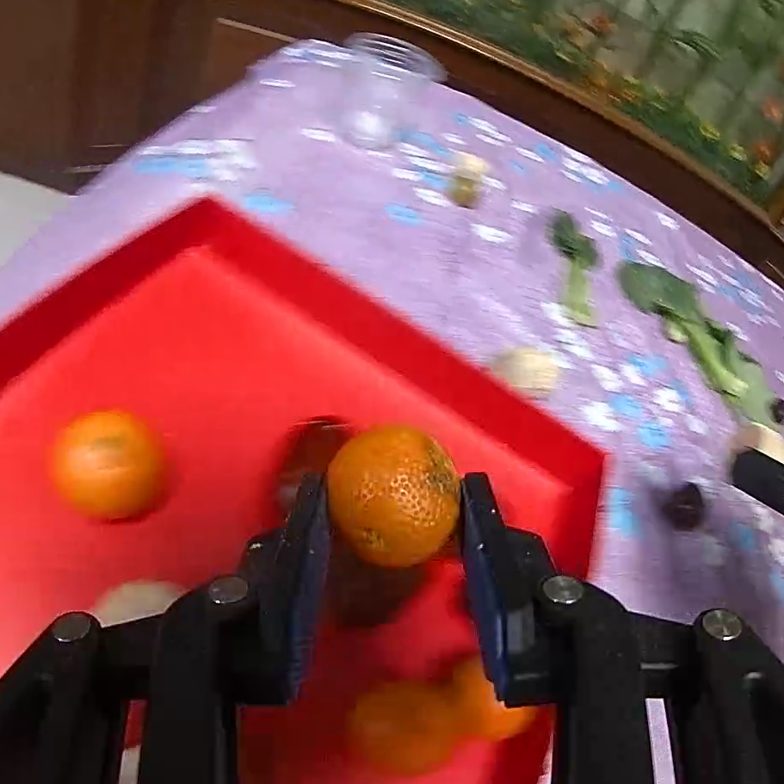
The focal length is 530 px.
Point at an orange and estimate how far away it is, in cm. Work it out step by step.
Location: (390, 483)
Opposite edges: (392, 425), (392, 566)
Size in pixels = 566 − 425 = 141 px
Real size ≈ 3.4 cm
Distance from the camera = focal length × real size / size in pixels = 530 × 3.4 / 141 = 12.8 cm
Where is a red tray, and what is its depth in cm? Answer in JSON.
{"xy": [161, 316], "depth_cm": 21.7}
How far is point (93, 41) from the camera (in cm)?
101.6
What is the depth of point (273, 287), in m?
0.247
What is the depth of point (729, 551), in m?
0.267
